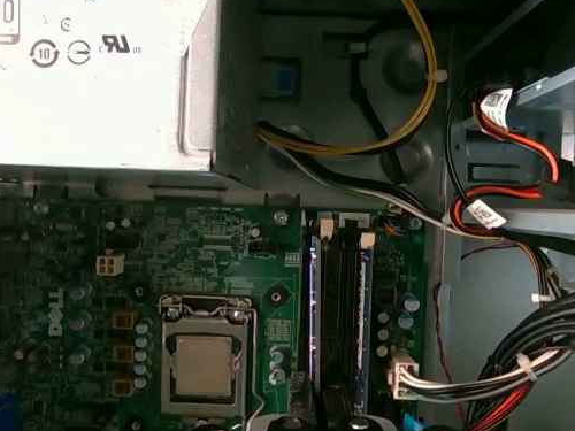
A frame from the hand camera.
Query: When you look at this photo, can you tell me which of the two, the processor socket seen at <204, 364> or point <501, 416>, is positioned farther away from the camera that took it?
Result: Looking at the processor socket seen at <204, 364> and point <501, 416>, the one further back is the processor socket seen at <204, 364>.
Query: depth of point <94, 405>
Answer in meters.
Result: The distance from the camera to point <94, 405> is 0.250 meters.
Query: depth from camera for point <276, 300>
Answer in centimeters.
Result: Looking through the camera, point <276, 300> is about 24.8 centimeters away.
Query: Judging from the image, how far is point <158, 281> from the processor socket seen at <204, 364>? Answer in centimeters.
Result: The processor socket seen at <204, 364> lies at a distance from point <158, 281> of about 5.1 centimeters.
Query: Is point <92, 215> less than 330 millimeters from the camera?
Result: Yes
